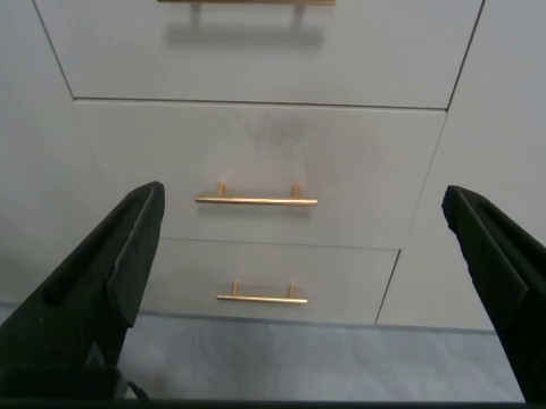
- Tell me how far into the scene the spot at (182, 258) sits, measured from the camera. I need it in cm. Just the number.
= 59
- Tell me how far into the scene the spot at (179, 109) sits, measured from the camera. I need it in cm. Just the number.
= 40
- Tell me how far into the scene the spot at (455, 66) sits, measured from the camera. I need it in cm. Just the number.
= 34
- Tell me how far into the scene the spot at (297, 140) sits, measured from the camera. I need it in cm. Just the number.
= 41
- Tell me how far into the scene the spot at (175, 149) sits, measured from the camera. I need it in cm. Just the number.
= 43
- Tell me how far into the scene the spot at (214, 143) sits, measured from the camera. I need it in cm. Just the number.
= 43
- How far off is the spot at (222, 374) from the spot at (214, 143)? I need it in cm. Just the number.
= 52
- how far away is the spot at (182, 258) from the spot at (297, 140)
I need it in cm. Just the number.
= 29
